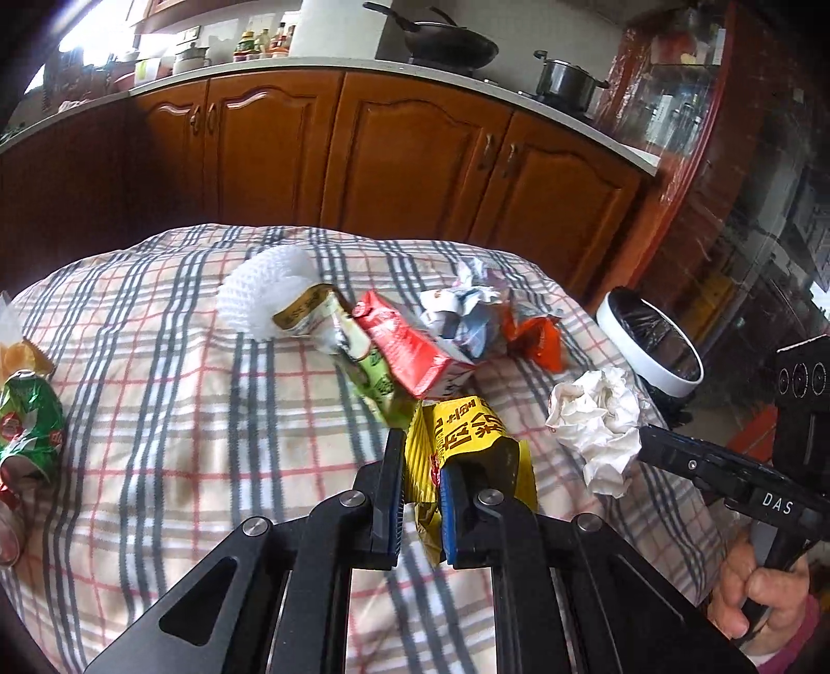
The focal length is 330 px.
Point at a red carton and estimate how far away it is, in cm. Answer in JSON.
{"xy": [428, 363], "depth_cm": 20.3}
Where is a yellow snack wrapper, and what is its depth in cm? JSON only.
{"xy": [462, 429], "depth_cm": 10.1}
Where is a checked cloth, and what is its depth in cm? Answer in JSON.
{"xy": [197, 426], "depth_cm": 17.6}
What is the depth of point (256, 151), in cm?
74.9
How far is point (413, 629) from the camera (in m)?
0.126
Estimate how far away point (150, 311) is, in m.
0.232
